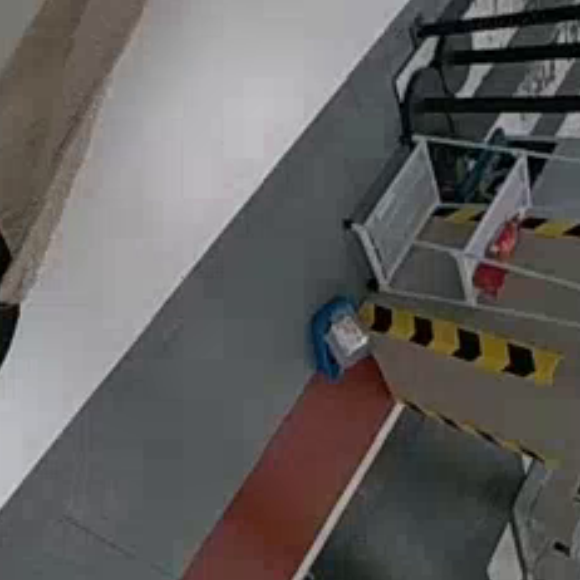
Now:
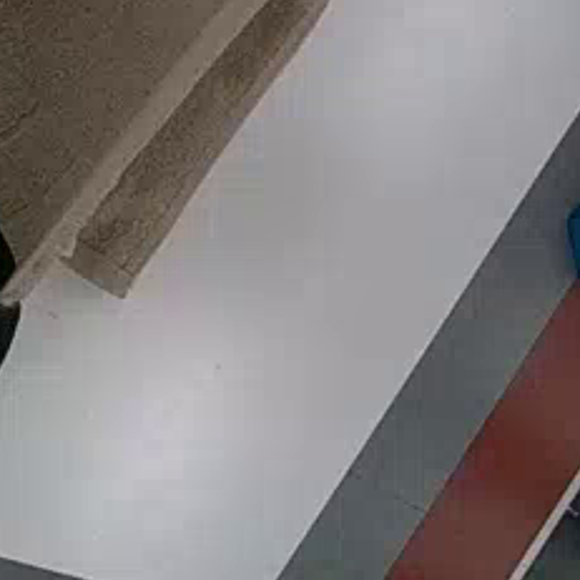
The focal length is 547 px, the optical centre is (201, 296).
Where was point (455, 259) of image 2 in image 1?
[104, 344]
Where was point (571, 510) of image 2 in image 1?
[308, 577]
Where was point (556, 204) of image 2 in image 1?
[301, 308]
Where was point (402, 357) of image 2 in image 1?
[54, 419]
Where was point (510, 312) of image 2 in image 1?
[261, 396]
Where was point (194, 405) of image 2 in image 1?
out of view
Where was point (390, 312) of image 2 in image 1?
[41, 381]
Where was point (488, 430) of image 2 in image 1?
[238, 502]
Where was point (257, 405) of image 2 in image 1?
out of view
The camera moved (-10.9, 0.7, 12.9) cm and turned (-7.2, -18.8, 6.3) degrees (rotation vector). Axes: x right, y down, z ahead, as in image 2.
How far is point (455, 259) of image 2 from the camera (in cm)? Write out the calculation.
In image 1: (104, 344)
Lens distortion: small
With the camera's turn undone = (104, 344) rotated by (7.2, 18.8, -6.3) degrees = (287, 275)
Disparity in x = 287 - 455 = -168 px
Pixels from centre = 287 - 201 = 86 px
Depth = (focal length * move right - pixels from centre * move ahead) / disparity = (547 * (-10.9) - 86 * 12.9) / (-168) = (-5962.3 - 1109.4) / (-168) = -7071.7 / (-168) = 42.1 cm
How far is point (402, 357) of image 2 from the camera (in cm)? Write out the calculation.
In image 1: (54, 419)
Lens distortion: small
With the camera's turn undone = (54, 419) rotated by (7.2, 18.8, -6.3) degrees = (248, 350)
Disparity in x = 248 - 402 = -154 px
Pixels from centre = 248 - 201 = 47 px
Depth = (focal length * move right - pixels from centre * move ahead) / disparity = (547 * (-10.9) - 47 * 12.9) / (-154) = (-5962.3 - 606.3) / (-154) = -6568.6 / (-154) = 42.7 cm
